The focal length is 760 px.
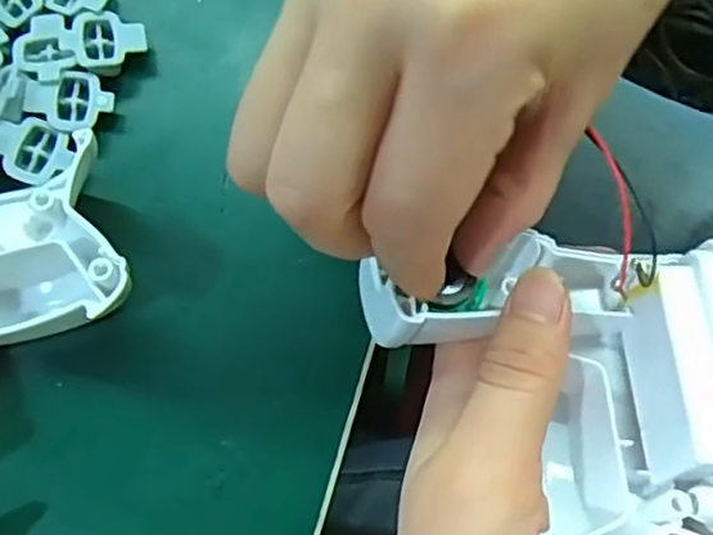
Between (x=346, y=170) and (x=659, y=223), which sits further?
(x=659, y=223)

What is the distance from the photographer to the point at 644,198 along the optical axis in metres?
0.41

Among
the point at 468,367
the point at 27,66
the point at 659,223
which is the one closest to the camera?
the point at 468,367

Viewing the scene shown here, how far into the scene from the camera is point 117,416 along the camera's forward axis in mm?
232

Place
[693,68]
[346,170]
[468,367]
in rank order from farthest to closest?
[693,68]
[468,367]
[346,170]

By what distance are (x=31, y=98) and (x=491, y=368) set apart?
17.2 centimetres

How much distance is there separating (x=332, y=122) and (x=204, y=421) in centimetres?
11.7

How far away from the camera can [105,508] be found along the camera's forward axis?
22.5 centimetres

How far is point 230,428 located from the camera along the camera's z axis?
233 mm

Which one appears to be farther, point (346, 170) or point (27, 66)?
point (27, 66)

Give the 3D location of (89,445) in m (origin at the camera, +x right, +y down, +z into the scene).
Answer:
(-0.081, 0.054, 0.230)

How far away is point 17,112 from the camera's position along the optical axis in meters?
0.24

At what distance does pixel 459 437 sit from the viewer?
185mm

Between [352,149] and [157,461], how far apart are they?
0.12 m

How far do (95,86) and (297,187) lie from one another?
4.92 inches

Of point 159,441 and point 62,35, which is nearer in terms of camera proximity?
point 159,441

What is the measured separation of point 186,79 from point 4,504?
0.486ft

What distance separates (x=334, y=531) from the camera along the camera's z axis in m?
0.40

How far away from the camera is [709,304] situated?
0.20 m

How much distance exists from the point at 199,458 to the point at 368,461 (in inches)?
8.54

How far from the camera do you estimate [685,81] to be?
110.5 cm

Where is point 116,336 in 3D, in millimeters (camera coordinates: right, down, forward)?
(-76, 22, 239)

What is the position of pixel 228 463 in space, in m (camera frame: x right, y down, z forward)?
(-0.039, 0.059, 0.230)
